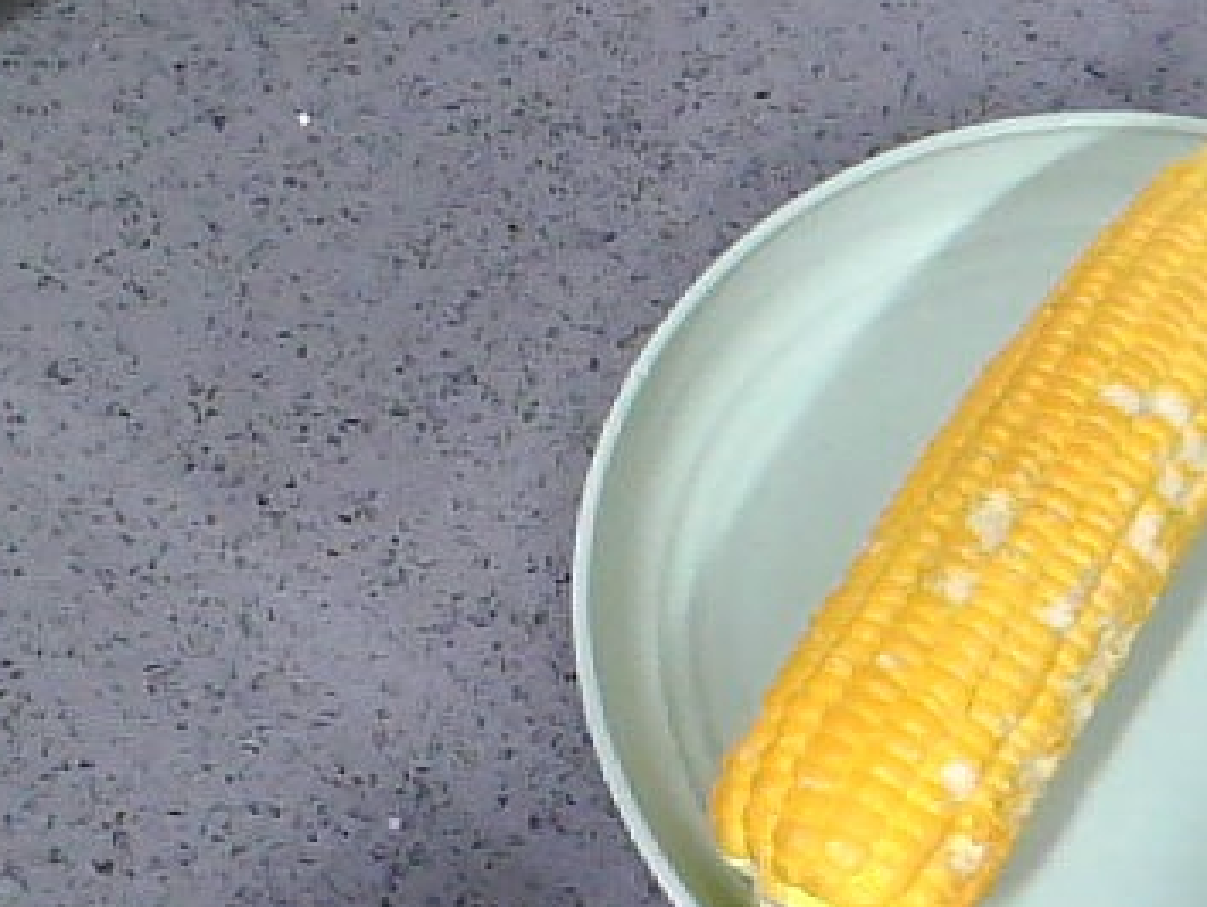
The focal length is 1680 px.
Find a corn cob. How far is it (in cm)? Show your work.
Pixel: (956, 663)
Edges: (942, 433), (1167, 574)
Size in pixels = √((1167 - 942)² + (574 - 433)²) = 266 px
Actual size ≈ 4.1 cm
Depth = focal length × actual size / size in pixels = 1680 × 4.1 / 266 = 25.9 cm
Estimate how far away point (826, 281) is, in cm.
32.3
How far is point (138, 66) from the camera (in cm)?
34.8
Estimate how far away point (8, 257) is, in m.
0.329
